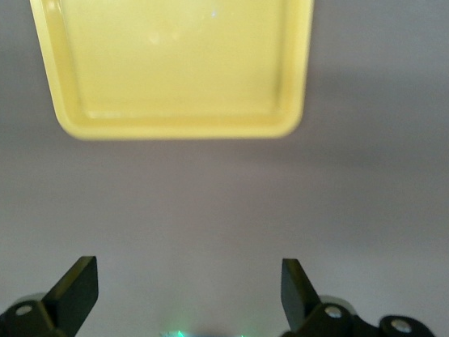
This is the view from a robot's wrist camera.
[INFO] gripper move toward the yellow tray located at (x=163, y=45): 5.3 cm left, 16.9 cm up and 27.6 cm forward
